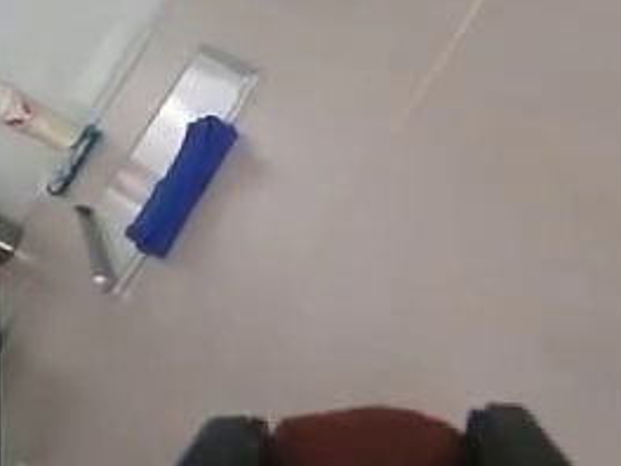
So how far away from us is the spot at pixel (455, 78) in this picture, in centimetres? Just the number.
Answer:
83.5
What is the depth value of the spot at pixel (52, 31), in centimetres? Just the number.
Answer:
200.4
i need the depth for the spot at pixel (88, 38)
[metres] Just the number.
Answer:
2.024
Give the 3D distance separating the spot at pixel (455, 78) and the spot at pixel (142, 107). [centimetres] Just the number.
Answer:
98.0
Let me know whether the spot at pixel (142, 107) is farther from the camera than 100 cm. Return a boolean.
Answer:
true
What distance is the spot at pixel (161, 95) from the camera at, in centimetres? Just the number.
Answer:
167.7
